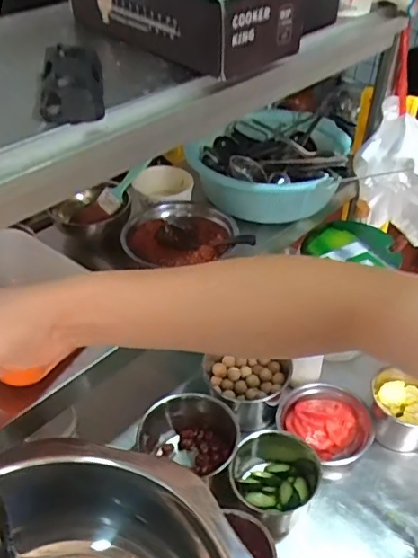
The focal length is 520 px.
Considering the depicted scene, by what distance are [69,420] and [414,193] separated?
2.289ft

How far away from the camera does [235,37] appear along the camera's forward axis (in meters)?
0.53

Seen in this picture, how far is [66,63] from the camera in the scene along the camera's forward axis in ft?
1.66

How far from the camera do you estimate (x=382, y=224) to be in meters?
1.09

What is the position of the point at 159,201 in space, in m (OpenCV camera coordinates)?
(-0.074, -0.114, 0.824)

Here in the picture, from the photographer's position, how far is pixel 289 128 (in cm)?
94.1

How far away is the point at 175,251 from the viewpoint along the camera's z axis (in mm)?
752

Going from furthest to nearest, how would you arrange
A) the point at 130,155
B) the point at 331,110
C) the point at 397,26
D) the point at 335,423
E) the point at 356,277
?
the point at 331,110 → the point at 335,423 → the point at 397,26 → the point at 130,155 → the point at 356,277

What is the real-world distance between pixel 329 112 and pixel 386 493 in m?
2.13

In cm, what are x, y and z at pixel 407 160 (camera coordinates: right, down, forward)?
(33.6, -19.8, 88.6)

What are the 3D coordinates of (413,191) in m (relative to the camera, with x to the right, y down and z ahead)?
(0.366, -0.154, 0.929)

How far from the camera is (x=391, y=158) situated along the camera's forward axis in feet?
2.95

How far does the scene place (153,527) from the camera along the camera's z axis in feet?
1.55

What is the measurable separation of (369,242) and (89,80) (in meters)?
0.62

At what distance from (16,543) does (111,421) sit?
50.1 centimetres

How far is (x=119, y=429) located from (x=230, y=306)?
66.5cm

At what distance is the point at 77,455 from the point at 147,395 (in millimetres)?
515

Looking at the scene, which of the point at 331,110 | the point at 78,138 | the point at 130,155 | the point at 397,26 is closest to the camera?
the point at 78,138

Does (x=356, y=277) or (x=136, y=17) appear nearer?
(x=356, y=277)

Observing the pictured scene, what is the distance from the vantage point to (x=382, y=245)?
3.109 feet

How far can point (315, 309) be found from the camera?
415 mm

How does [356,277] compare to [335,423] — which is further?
[335,423]

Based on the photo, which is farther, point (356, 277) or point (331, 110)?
point (331, 110)
